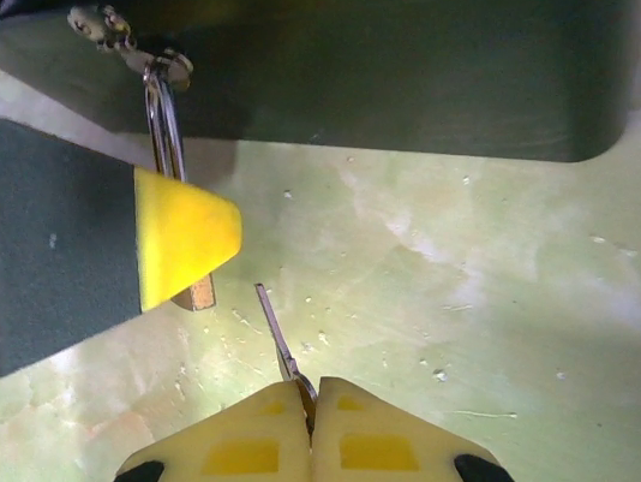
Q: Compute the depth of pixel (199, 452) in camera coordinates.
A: 6.7 cm.
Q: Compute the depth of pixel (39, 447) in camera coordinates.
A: 19.8 cm.
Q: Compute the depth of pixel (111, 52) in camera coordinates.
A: 12.9 cm.
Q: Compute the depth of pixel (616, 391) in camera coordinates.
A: 11.0 cm.
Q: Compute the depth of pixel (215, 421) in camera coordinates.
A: 7.5 cm.
